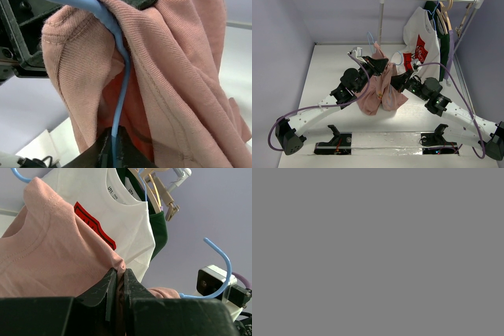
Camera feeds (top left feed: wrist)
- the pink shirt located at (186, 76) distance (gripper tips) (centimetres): 6
